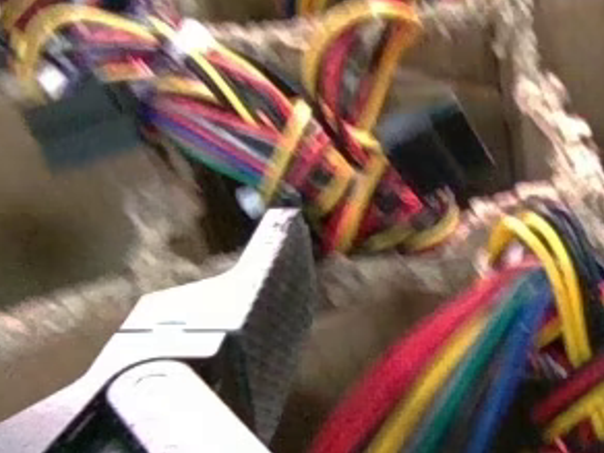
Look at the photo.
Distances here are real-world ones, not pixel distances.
As the crow flies, the spot at <170, 443> to the spot at <600, 369> is 0.08 m.
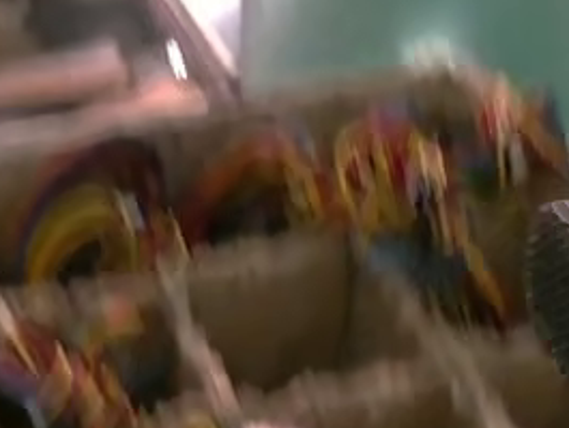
As the crow flies, the spot at <275, 416> to the spot at <91, 235> is 0.14 m.
